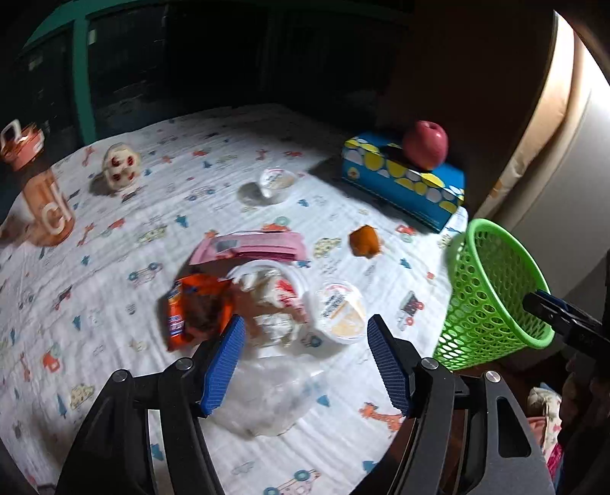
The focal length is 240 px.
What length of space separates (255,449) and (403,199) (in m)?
0.418

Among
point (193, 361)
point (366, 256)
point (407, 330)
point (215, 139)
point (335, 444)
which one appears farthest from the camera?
point (215, 139)

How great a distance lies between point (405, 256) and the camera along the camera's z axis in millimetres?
327

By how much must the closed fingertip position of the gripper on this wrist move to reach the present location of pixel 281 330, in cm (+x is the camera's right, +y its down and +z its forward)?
(-1.8, 2.1, 4.7)

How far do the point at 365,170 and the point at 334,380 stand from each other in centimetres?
34.2

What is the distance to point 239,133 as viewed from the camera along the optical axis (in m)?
0.519

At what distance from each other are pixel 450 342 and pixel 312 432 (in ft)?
1.012

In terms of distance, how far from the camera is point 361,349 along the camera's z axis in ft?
0.760

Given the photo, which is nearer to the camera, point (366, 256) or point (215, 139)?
point (366, 256)

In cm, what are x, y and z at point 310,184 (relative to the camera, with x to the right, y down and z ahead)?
(1.1, -13.6, 41.1)

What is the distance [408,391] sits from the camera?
0.065 meters

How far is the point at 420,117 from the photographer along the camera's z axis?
39.6 cm

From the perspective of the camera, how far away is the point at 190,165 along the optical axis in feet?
1.328

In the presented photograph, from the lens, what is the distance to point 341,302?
231 mm

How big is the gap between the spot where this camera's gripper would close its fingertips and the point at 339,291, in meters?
0.111

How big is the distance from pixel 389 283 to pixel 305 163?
0.994ft

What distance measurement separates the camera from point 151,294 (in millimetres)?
233

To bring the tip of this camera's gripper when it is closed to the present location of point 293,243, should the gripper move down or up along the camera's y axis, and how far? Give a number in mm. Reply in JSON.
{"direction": "up", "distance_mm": 53}

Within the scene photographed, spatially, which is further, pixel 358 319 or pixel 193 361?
pixel 358 319

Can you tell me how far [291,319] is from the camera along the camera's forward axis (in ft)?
0.599

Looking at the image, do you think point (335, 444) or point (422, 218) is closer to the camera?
point (335, 444)

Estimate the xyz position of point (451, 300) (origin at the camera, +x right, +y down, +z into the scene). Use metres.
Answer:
(0.249, 0.071, 0.337)

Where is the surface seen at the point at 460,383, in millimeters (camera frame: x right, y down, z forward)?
(58, 46, 63)

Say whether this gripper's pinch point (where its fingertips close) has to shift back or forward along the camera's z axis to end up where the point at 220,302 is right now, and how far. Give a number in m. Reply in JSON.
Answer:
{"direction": "forward", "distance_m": 0.060}

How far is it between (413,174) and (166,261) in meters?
0.387

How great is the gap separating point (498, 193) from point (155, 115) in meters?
1.091

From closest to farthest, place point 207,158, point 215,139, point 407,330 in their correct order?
point 407,330 → point 207,158 → point 215,139
